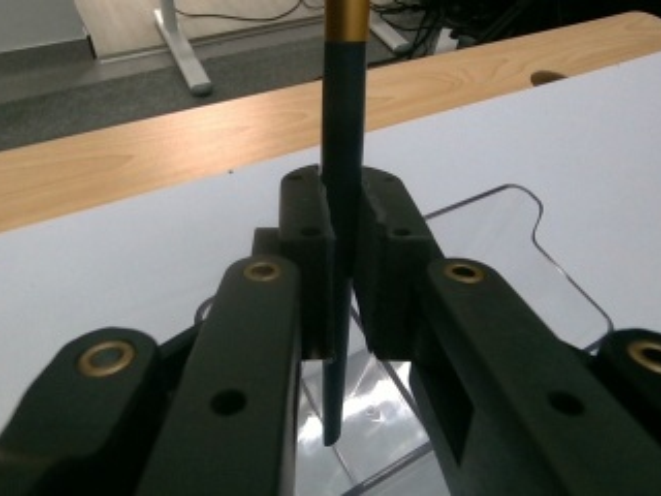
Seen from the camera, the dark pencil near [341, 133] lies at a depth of 0.10 meters.
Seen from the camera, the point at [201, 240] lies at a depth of 0.26 meters.
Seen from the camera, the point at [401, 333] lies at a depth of 0.09 meters.
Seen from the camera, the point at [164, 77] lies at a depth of 1.53 meters.
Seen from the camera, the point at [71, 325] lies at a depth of 0.22 meters.
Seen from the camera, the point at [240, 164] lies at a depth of 0.34 meters.
